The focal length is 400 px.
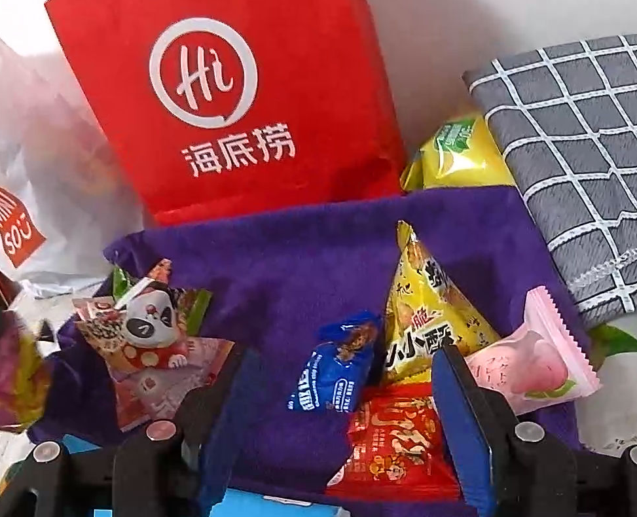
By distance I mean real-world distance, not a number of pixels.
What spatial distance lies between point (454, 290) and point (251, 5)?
210 mm

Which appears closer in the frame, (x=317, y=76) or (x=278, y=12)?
(x=278, y=12)

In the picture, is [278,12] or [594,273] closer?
[594,273]

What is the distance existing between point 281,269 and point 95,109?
0.206 m

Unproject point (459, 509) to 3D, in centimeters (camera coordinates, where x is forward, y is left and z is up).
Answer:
(12.1, -5.0, -9.3)

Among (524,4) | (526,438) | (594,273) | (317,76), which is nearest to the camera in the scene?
(526,438)

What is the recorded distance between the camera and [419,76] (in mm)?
340

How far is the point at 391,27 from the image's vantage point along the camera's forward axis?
31.4cm

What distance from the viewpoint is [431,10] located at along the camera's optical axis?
0.297m

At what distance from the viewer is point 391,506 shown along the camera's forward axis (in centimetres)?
13.0

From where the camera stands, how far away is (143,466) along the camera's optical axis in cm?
6.5

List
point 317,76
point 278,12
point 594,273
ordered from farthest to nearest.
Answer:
1. point 317,76
2. point 278,12
3. point 594,273

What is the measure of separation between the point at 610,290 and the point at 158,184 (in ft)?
1.119

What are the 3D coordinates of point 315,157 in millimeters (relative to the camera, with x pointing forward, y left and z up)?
(282, 2, 72)

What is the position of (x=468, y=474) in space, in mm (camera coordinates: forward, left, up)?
(75, -32, -47)

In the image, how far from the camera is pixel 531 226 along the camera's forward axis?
0.709ft

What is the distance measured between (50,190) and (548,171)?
399 mm

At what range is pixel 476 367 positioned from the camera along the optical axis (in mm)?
171

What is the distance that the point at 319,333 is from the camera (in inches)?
9.66

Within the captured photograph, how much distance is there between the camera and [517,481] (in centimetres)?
6.2

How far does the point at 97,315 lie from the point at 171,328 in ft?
0.147

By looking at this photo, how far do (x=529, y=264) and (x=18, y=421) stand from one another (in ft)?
0.994

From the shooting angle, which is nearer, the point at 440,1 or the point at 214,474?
the point at 214,474
